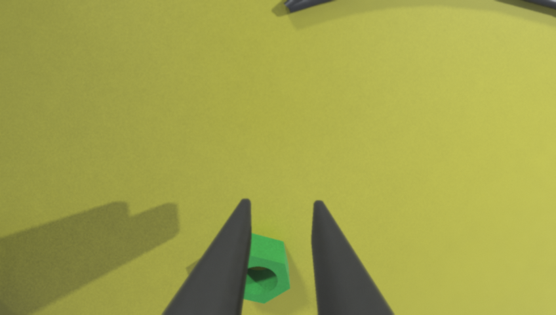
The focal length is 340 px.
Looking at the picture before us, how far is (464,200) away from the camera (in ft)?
0.467

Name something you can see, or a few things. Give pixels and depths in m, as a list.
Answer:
- nut (265, 279): 0.153 m

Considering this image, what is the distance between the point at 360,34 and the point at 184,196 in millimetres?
89

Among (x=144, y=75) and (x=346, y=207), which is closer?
(x=144, y=75)

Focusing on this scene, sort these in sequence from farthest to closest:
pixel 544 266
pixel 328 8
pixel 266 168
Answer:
pixel 544 266 > pixel 266 168 > pixel 328 8

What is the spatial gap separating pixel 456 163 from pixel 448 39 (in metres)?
0.050

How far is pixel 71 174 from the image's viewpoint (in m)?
0.130

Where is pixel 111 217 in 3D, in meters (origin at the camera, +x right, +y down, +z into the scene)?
(-0.070, 0.025, 0.141)

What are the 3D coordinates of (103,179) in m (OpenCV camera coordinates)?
(-0.068, 0.009, 0.132)

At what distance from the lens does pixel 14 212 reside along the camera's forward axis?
0.452ft

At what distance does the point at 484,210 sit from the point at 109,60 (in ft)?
0.519

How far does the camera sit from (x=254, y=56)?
0.111m

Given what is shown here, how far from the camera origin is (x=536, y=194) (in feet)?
0.467

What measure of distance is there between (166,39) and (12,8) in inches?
1.80

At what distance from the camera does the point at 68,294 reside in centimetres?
16.2

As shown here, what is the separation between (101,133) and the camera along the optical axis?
0.122m

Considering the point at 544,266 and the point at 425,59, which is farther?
the point at 544,266

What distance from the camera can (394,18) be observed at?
0.350 ft
